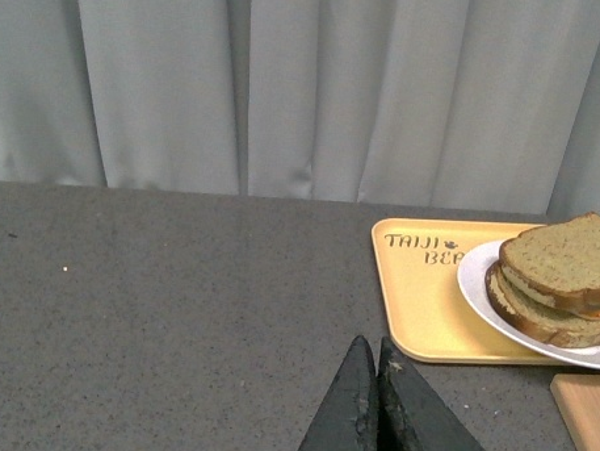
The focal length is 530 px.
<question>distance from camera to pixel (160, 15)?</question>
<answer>About 57.9 centimeters</answer>
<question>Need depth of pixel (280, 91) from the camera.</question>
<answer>About 61.5 centimeters</answer>
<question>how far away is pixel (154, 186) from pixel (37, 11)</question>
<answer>About 23.2 centimeters</answer>
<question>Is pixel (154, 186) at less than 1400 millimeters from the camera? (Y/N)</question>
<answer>Y</answer>
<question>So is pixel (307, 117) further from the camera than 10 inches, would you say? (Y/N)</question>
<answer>Y</answer>
